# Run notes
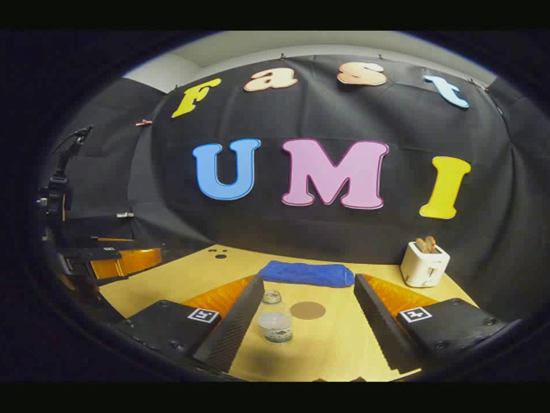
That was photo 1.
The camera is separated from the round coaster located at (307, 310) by 48.6 cm.
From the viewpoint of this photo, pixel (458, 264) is 52.3 cm away.
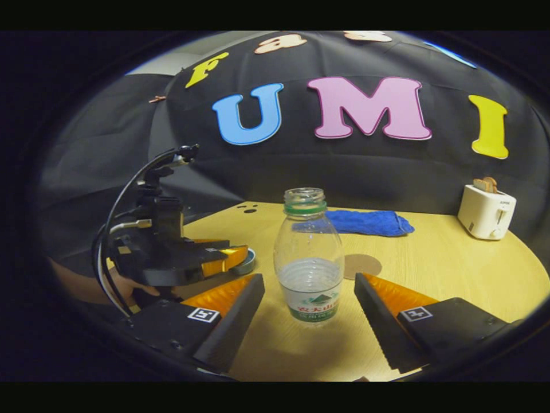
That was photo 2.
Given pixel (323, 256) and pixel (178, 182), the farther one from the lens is pixel (178, 182).
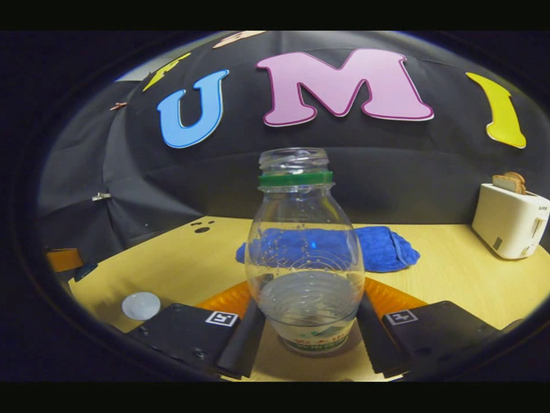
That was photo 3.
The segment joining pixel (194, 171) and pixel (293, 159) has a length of 60.1 cm.
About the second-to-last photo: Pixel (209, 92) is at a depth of 69.5 cm.
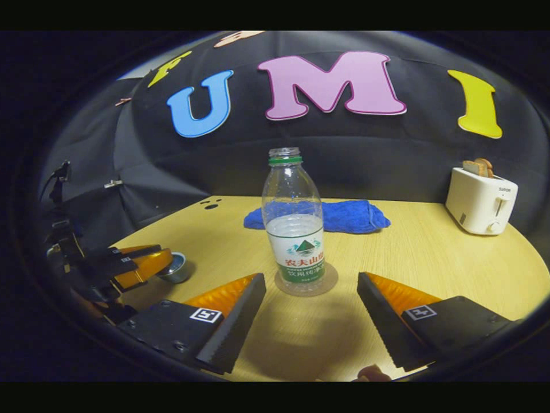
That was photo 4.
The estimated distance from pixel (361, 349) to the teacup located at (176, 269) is 32.4 cm.
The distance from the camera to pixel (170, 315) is 7.1 cm.
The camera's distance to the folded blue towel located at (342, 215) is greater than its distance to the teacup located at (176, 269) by 17.1 cm.
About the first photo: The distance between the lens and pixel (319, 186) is 66.7 cm.
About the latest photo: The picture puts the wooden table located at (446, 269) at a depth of 21.2 cm.
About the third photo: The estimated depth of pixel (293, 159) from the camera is 8.4 cm.
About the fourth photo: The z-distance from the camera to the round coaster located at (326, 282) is 26.3 cm.
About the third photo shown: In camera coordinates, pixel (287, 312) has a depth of 8.4 cm.
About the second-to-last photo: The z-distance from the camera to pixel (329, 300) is 8.1 cm.
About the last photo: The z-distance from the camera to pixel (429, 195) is 46.9 cm.
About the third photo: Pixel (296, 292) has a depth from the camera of 8.3 cm.
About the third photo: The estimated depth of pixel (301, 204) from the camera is 8.6 cm.
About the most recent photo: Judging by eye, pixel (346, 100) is 42.1 cm from the camera.
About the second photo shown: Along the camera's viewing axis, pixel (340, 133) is 57.4 cm out.
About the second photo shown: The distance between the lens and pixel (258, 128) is 68.9 cm.
